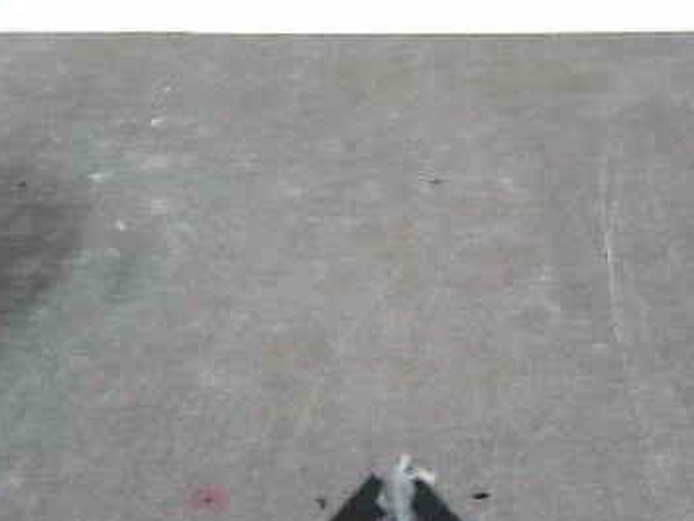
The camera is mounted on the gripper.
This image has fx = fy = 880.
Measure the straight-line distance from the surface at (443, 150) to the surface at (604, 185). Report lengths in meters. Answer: 0.10 m.
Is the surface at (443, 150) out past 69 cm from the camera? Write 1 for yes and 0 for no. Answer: 0
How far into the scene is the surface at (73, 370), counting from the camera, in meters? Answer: 0.35 m.
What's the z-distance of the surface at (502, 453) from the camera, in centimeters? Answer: 30 cm.
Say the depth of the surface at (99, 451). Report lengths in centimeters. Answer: 31 cm.
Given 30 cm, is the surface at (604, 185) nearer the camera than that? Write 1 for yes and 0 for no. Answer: 0
